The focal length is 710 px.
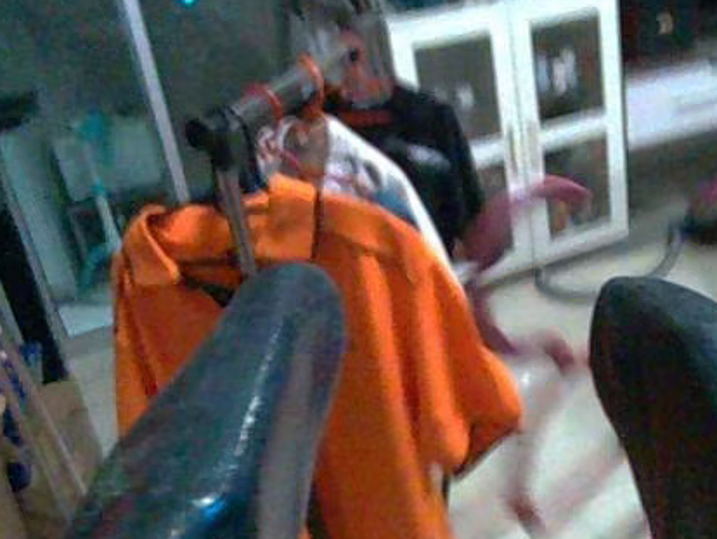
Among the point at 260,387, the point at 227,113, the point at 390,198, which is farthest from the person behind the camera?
the point at 390,198

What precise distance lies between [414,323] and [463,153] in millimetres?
594

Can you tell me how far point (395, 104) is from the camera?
121.6 centimetres

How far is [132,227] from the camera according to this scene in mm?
738

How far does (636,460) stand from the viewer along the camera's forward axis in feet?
0.281

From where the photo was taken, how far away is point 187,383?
2.77 inches

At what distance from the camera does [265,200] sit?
693 millimetres

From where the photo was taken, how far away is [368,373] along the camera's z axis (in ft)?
2.361

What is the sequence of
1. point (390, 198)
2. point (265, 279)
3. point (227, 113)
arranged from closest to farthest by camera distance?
point (265, 279), point (227, 113), point (390, 198)

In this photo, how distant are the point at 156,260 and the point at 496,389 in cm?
36.2

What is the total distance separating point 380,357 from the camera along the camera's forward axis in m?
0.710

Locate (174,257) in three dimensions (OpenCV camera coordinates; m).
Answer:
(-0.187, -0.013, 0.736)

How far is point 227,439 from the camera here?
0.211 feet

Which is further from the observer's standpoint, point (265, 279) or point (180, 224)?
point (180, 224)

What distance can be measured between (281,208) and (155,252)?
14.1 centimetres

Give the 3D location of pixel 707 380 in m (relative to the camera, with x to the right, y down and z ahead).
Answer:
(0.036, 0.011, 0.070)

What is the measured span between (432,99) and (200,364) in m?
1.167

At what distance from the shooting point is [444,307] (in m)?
0.689

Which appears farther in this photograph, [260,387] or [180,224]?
[180,224]

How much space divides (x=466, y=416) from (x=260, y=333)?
66.2 cm

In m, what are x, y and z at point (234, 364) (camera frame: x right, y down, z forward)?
(-0.012, 0.009, 0.072)

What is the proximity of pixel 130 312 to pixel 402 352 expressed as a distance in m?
0.296
